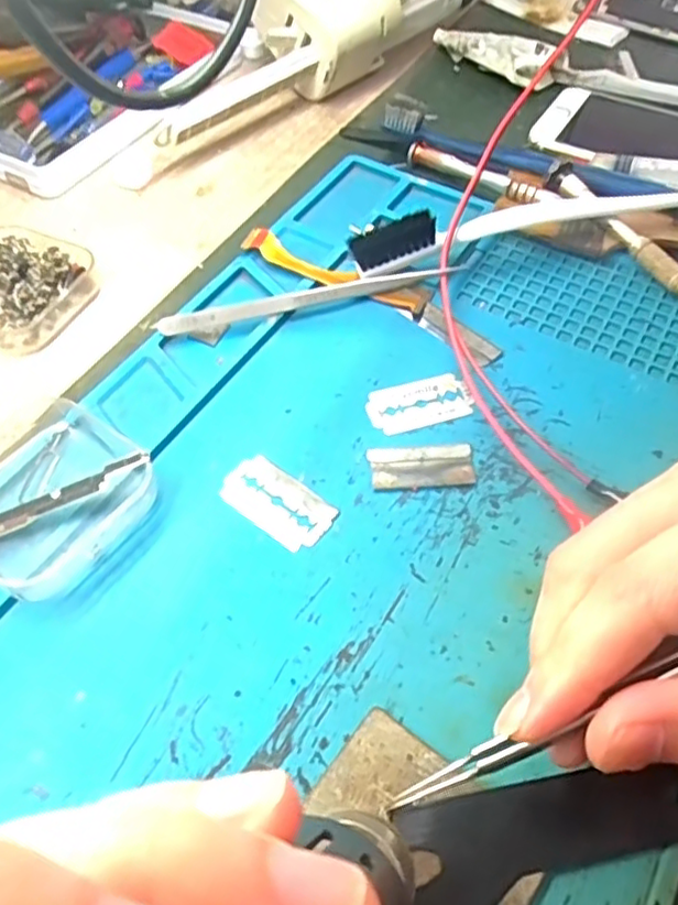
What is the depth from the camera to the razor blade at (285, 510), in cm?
24.9
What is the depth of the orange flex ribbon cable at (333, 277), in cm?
31.5
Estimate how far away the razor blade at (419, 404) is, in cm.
27.6
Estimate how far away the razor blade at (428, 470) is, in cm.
25.8
